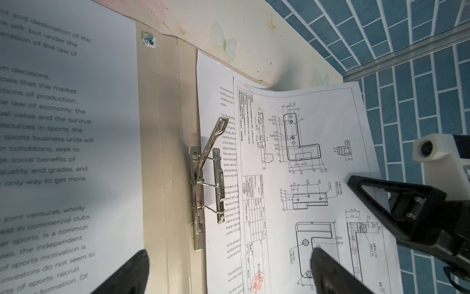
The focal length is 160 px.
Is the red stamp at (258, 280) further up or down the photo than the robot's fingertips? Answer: In the photo, the red stamp at (258, 280) appears further down.
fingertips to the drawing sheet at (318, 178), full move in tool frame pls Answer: You'd move 13.3 cm right, 4.2 cm down and 13.9 cm forward.
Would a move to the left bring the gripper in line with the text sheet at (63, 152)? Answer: yes
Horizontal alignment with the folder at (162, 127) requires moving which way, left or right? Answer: Easy: left.
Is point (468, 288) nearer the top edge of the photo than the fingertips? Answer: No.
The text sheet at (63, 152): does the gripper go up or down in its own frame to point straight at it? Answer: To aim directly at the text sheet at (63, 152), the end effector must shift, in its own frame, up.
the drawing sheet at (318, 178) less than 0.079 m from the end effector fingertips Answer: no
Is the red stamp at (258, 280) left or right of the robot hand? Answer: Hmm, right.
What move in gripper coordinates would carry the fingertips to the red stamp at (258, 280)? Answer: Measured from the fingertips in the tool frame, the red stamp at (258, 280) lies 4.3 cm right, 15.2 cm down and 7.1 cm forward.
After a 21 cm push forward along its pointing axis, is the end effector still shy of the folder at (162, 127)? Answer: no
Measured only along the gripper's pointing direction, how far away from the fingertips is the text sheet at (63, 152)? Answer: 4.2 cm ahead.
